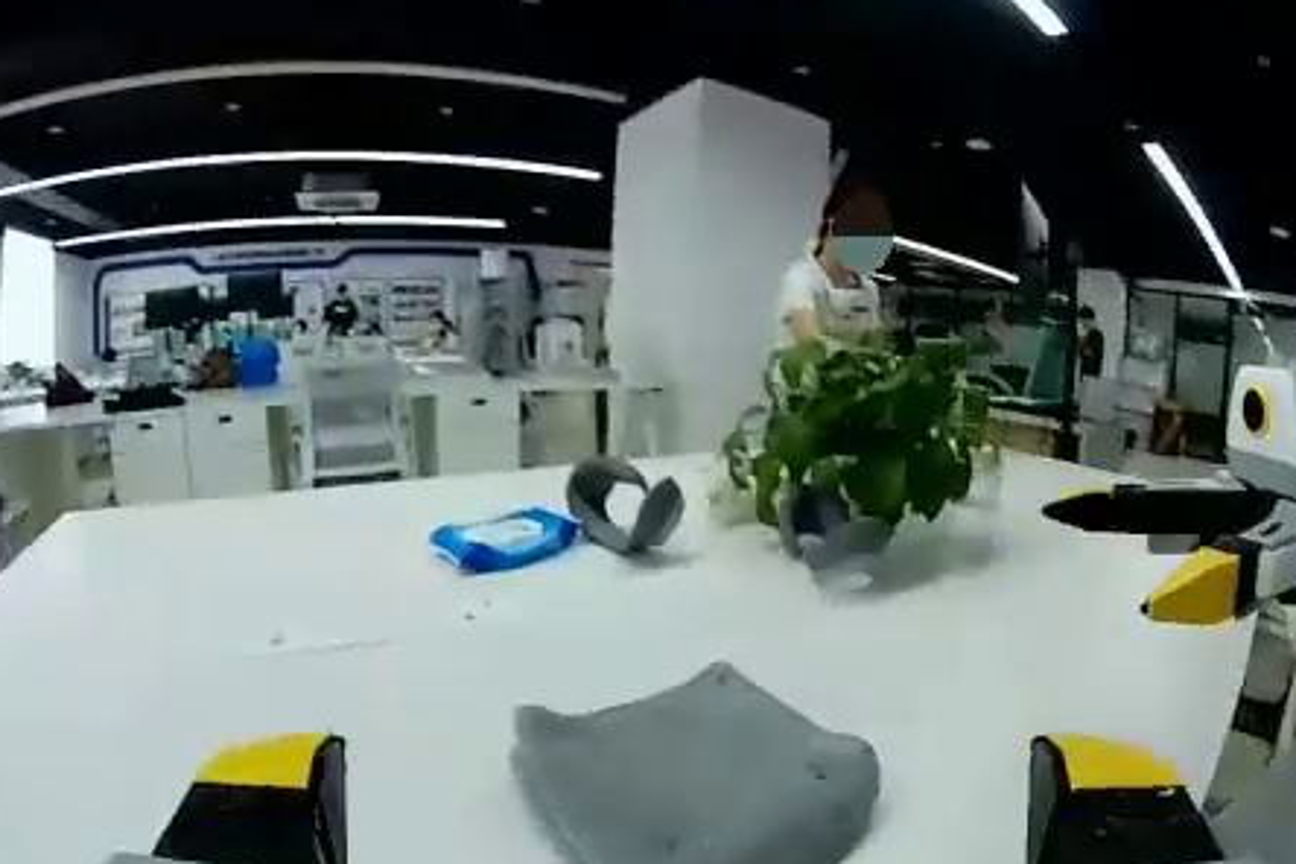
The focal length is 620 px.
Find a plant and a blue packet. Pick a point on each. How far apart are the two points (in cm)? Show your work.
Plant: pixel (865, 424), depth ≈ 76.5 cm
Blue packet: pixel (521, 538), depth ≈ 74.0 cm
Difference across the image ≈ 45.4 cm
Depth difference = 76.5 − 74.0 = 2.5 cm
Straight-line distance = √(difference across the image² + depth difference²) = √(45.4² + 2.5²) = 45.5 cm
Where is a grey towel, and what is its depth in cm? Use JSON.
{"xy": [696, 801], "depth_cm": 30.8}
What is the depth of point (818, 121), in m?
3.654
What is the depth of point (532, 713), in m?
0.374
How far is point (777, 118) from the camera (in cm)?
350.8
